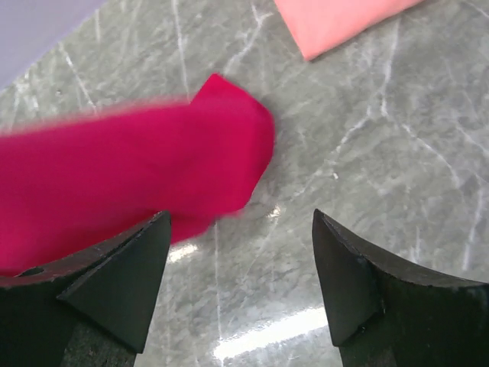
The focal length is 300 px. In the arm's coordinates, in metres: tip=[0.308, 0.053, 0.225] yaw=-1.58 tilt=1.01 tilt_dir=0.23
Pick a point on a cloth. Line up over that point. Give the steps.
Cloth: at (319, 24)
Spot straight below the gripper: (313, 214)
Error right in the picture ≈ 0.017 m
Error up in the picture ≈ 0.213 m
Picture right, in the arm's axes = (cos(yaw), sin(yaw)) = (cos(-1.58), sin(-1.58)) = (-0.009, -1.000)
Picture up, in the arm's axes = (-sin(yaw), cos(yaw)) = (1.000, -0.009)
Move = error right × picture right + error up × picture up = 0.017 × (-0.009, -1.000) + 0.213 × (1.000, -0.009) = (0.213, -0.019) m
Target = tip + move = (0.308, 0.053) + (0.213, -0.019) = (0.521, 0.034) m
Distance to move = √(0.213² + (-0.019)²) = 0.214 m
Lined up before moving (within 0.02 m)? 0.214 ≥ 0.02, so no
